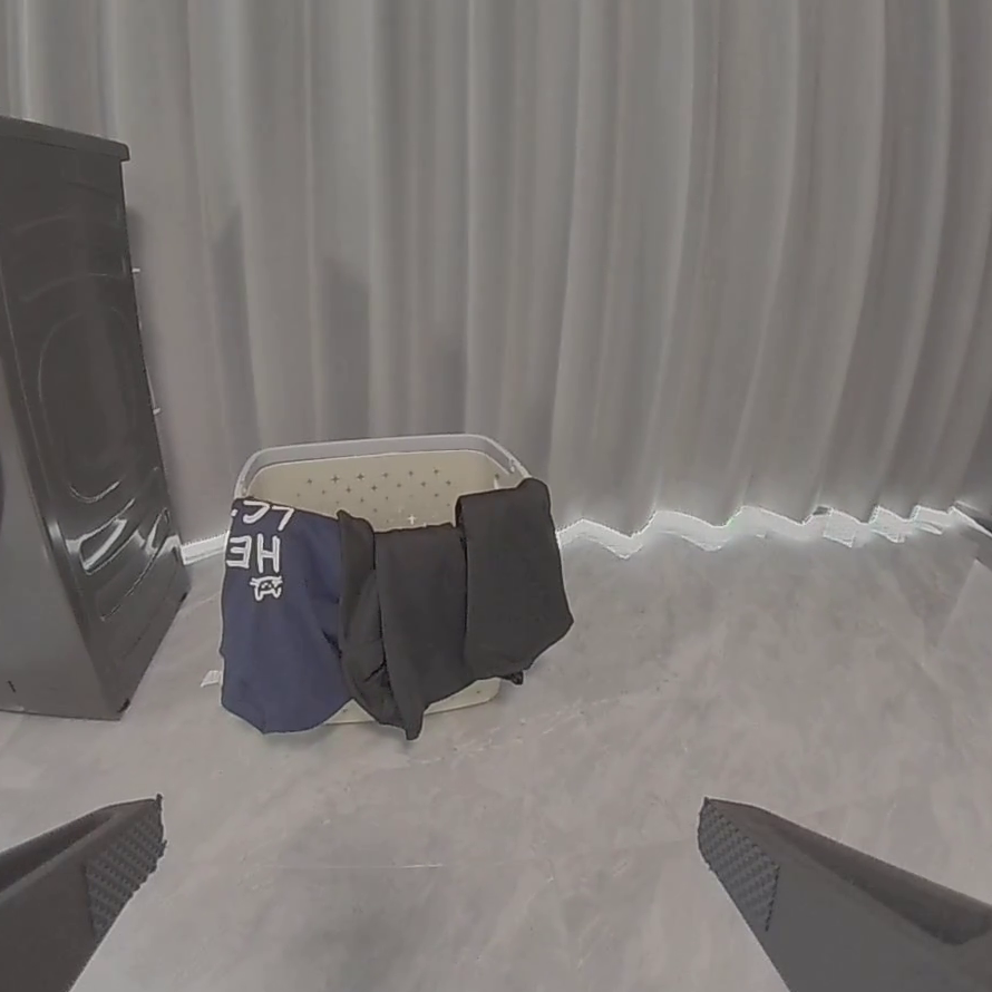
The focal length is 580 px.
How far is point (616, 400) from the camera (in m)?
1.19
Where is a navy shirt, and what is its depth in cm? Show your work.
Position in the image: (284, 679)
Edges: (223, 616), (339, 616)
Size in the image = 339 - 223 = 116 px
True size: about 13.9 cm
Depth = focal length * true size / size in the image = 580 * 13.9 / 116 = 69.5 cm
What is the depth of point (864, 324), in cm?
108.7
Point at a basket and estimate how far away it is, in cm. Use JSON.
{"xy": [396, 483], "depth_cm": 92.4}
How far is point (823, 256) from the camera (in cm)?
105.1
